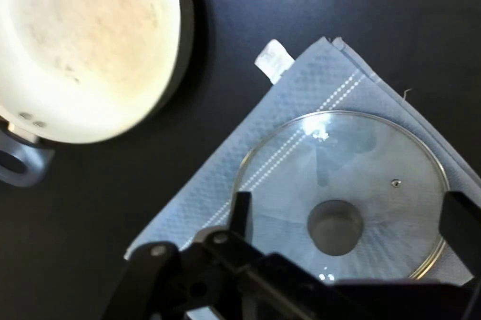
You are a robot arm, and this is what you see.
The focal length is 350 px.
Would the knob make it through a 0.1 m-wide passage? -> yep
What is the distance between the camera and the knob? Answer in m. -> approximately 0.404 m
